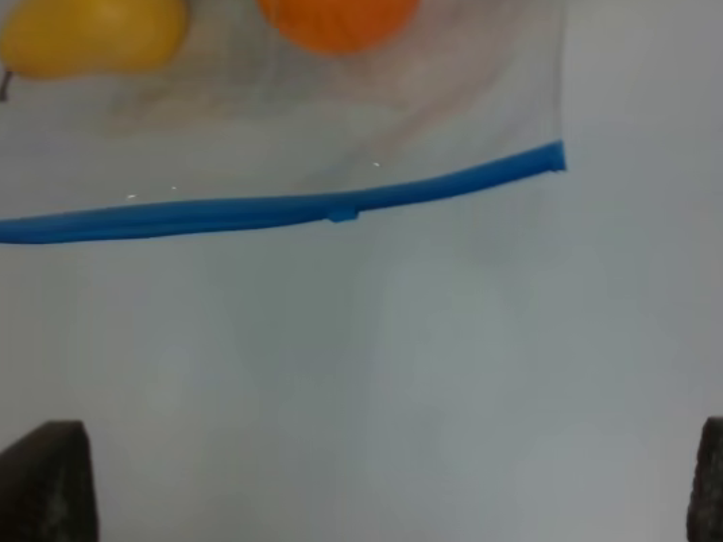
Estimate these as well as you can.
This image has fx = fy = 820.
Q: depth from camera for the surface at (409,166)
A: 0.382 metres.
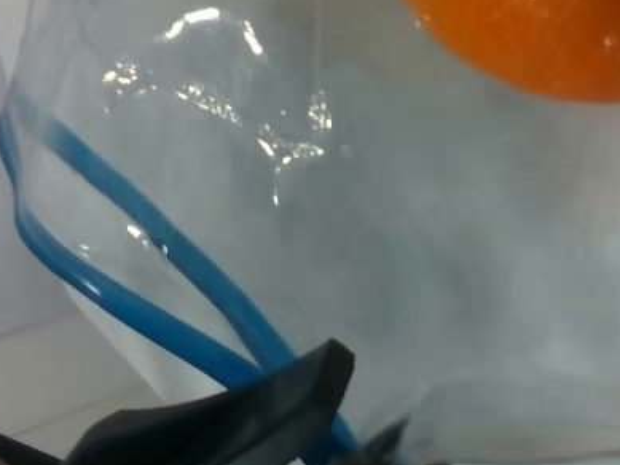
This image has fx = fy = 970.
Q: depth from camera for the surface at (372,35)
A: 0.273 metres.
